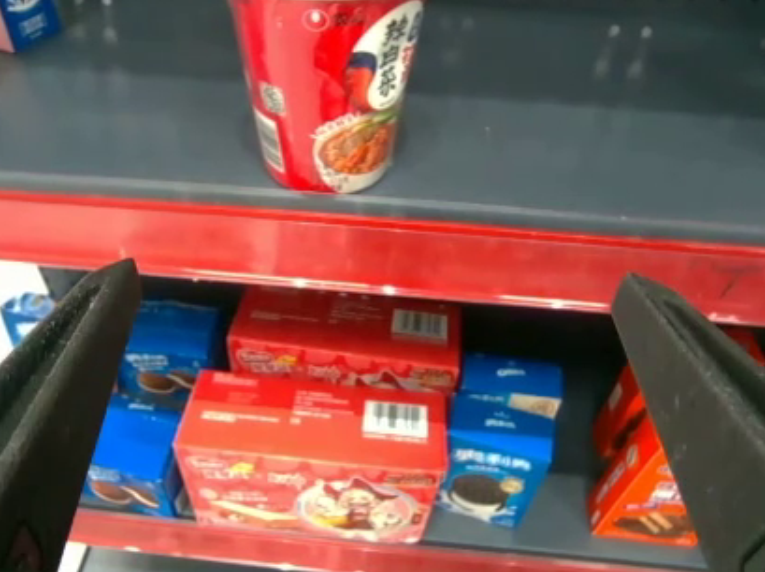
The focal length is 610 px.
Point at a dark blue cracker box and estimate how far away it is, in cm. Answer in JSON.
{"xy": [133, 481], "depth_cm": 60.1}
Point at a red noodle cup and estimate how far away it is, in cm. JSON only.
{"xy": [324, 27], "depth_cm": 25.7}
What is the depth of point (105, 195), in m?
0.335
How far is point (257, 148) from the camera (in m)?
0.355
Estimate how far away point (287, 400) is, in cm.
56.5
